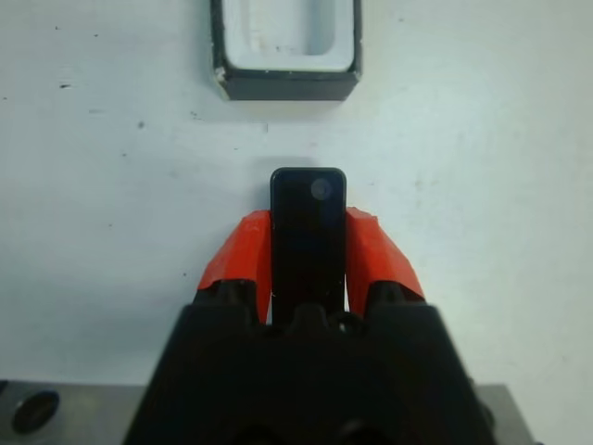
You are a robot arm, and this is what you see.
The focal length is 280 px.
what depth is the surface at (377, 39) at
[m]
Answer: 0.109
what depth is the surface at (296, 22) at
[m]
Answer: 0.098
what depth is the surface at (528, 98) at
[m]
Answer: 0.119
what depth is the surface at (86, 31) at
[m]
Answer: 0.098
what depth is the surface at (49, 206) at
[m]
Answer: 0.104
